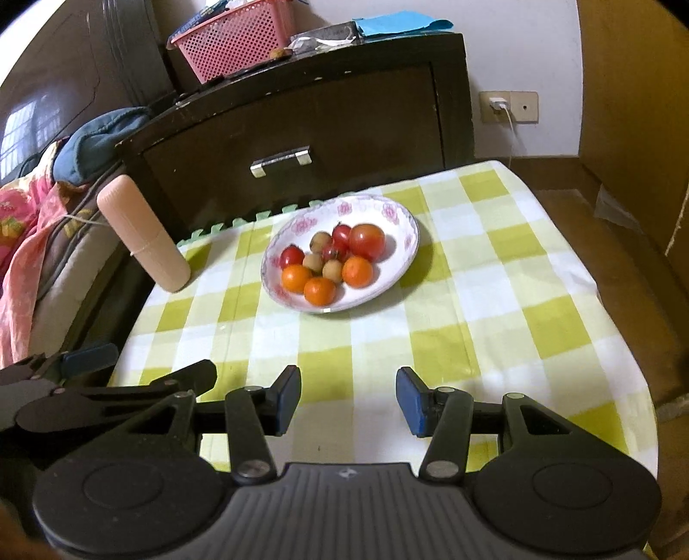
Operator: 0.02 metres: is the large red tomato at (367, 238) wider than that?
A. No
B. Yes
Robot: B
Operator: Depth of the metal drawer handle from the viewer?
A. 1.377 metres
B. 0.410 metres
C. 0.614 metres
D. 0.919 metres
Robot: B
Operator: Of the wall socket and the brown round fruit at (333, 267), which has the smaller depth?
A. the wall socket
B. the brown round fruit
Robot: B
